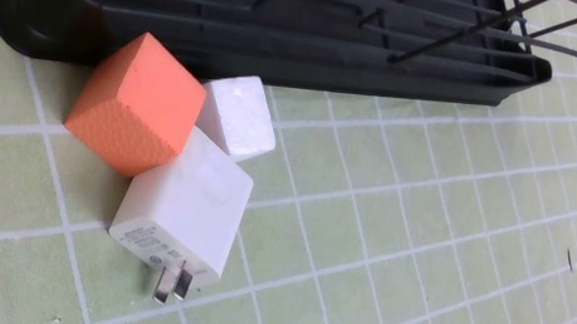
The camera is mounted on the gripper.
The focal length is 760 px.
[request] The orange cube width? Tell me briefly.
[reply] Something like 0.048 metres.
